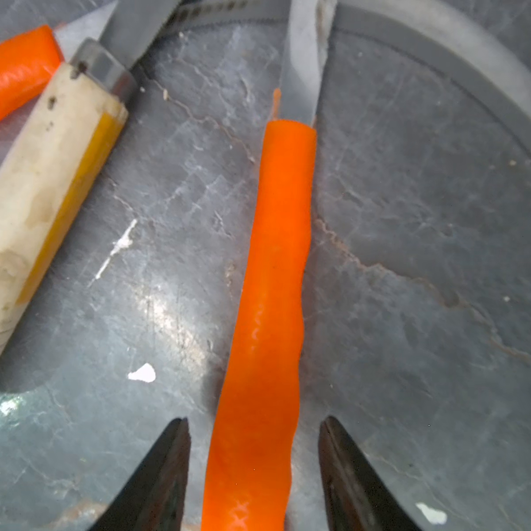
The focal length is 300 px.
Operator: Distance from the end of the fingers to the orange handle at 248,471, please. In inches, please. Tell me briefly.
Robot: 0.4 in, roughly.
